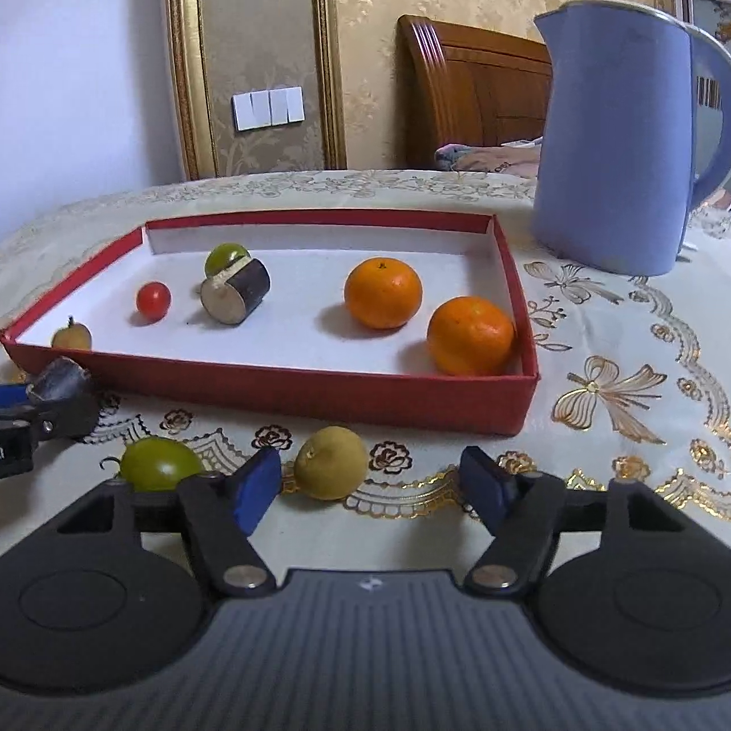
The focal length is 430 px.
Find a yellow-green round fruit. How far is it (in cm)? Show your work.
Location: (332, 461)
Edges: (311, 496), (353, 432)
Size in the image = sqrt((353 - 311)^2 + (496 - 432)^2) = 77 px
Physical size: about 2.9 cm
Distance = focal length * physical size / size in the image = 430 * 2.9 / 77 = 16.2 cm
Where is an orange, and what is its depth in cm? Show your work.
Location: (383, 291)
Edges: (344, 293), (421, 293)
Size in the image = 421 - 344 = 77 px
Physical size: about 4.3 cm
Distance = focal length * physical size / size in the image = 430 * 4.3 / 77 = 24.0 cm
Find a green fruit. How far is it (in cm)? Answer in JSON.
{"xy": [221, 253], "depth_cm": 28.5}
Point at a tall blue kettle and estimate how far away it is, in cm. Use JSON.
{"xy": [617, 193], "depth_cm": 28.2}
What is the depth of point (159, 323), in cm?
27.0
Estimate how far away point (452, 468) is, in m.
0.17
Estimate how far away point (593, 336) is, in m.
0.23
